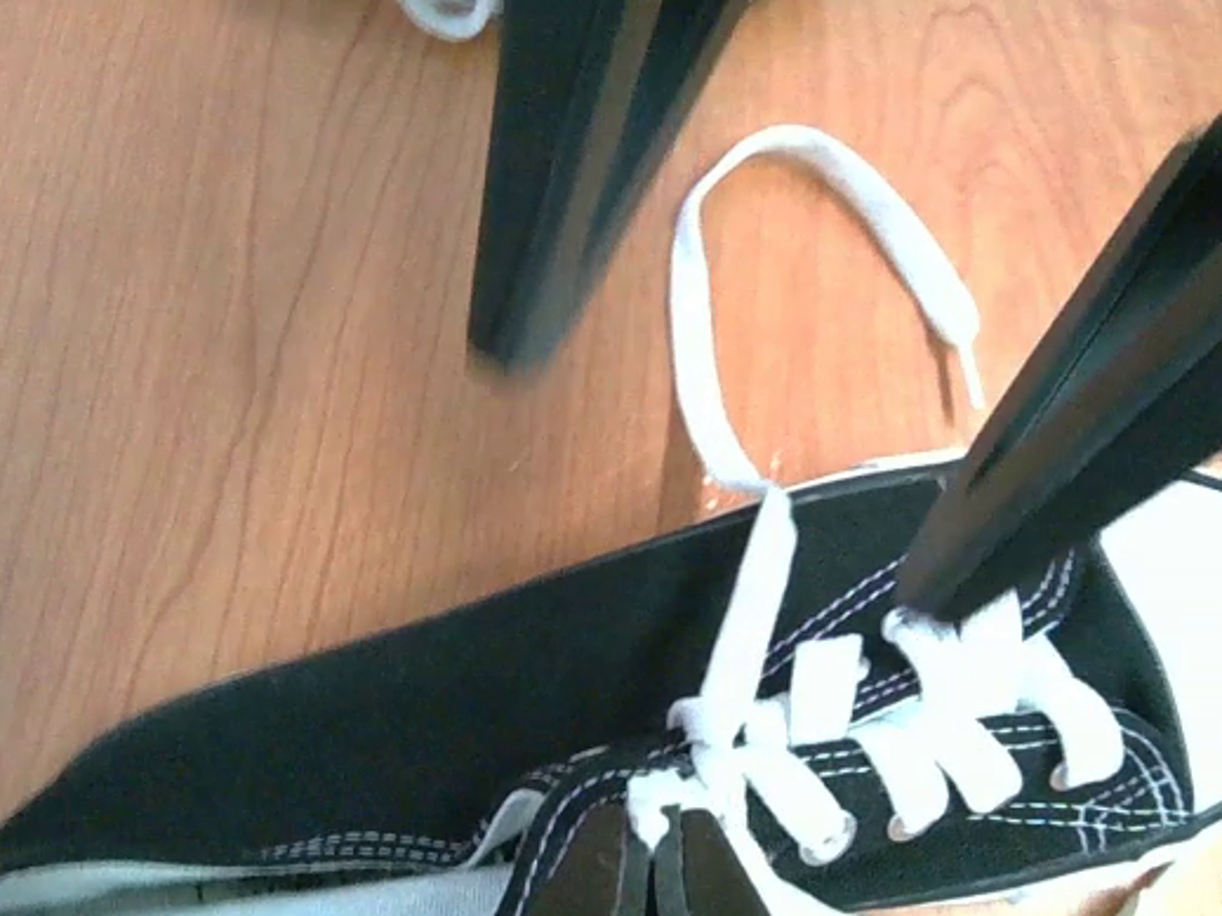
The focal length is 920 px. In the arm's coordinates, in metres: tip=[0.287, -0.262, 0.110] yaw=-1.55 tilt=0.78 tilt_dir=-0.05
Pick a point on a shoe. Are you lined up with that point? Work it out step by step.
Shoe: pixel (321, 834)
Where the gripper would land if it went straight down: (652, 864)
Offset right in the picture ≈ -0.050 m
Offset up in the picture ≈ 0.005 m
Picture right, in the arm's axes = (cos(yaw), sin(yaw)) = (cos(-1.55), sin(-1.55)) = (0.021, -1.000)
Picture up, in the arm's axes = (-sin(yaw), cos(yaw)) = (1.000, 0.021)
Move = offset right × picture right + offset up × picture up = -0.050 × (0.021, -1.000) + 0.005 × (1.000, 0.021) = (0.004, 0.050) m
New position = tip + move = (0.287, -0.262) + (0.004, 0.050) = (0.291, -0.212) m
Length of the move = √(0.004² + 0.050²) = 0.050 m
Lined up (within 0.02 m)? 0.050 ≥ 0.02, so no
